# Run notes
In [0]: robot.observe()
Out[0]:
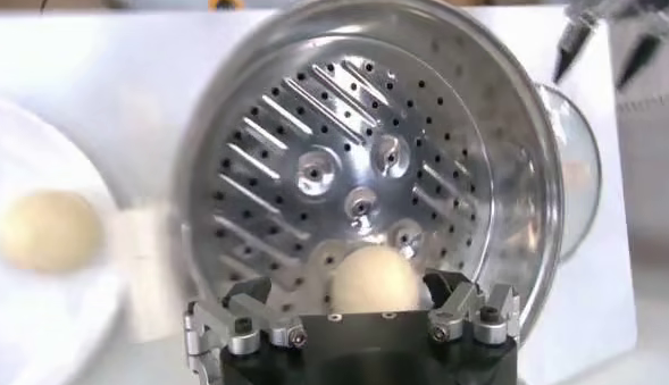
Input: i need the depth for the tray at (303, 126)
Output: Looks like 309 mm.
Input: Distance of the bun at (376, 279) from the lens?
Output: Approximately 292 mm.
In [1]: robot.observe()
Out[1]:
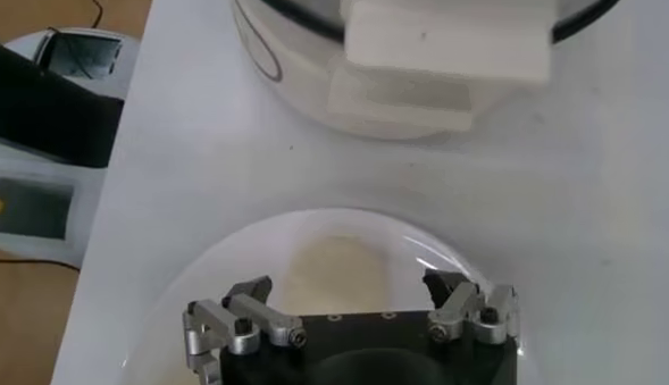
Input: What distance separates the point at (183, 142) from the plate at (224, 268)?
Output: They're about 120 mm apart.
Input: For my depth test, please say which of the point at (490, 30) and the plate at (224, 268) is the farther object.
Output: The plate at (224, 268), I'd say.
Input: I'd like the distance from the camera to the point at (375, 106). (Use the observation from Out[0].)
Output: I'd say 327 mm.
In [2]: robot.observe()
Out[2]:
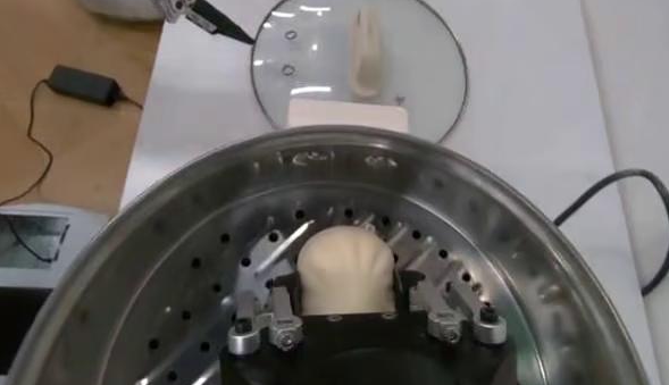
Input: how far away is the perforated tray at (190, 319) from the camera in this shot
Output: That's 234 mm.
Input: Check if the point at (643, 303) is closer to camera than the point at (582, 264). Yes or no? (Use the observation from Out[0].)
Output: no
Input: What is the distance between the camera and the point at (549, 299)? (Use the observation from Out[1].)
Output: 318 mm or so.
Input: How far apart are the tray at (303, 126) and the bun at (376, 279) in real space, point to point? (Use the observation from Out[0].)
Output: Just about 136 mm.
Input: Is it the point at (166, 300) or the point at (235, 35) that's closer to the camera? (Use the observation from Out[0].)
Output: The point at (166, 300) is closest.
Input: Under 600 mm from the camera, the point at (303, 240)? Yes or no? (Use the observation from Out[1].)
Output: yes
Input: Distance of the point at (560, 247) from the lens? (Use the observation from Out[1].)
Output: Approximately 332 mm.
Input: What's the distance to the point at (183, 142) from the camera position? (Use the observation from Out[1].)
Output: 330 mm, roughly.
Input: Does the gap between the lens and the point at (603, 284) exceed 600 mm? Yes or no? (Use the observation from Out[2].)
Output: no
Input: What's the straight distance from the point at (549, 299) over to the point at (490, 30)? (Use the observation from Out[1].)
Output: It comes to 258 mm.
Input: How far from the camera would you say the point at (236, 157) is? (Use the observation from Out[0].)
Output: The depth is 292 mm.
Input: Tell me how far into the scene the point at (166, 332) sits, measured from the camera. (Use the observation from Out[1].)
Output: Depth: 277 mm.
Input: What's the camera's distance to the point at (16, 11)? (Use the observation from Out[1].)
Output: 1209 mm, roughly.
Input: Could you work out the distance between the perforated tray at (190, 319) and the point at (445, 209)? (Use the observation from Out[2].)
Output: Roughly 173 mm.
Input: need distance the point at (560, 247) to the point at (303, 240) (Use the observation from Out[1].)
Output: It's about 226 mm.
